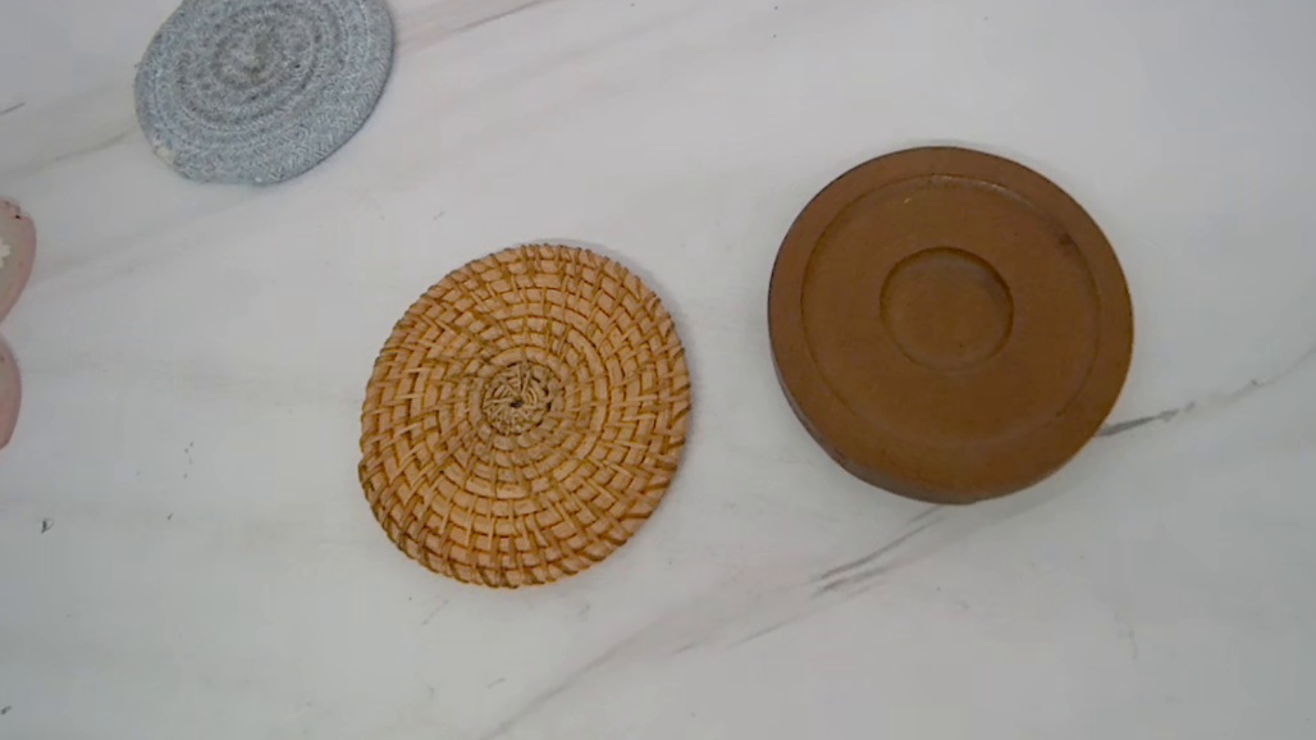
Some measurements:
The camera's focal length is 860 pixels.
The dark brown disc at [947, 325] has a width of 108 mm.
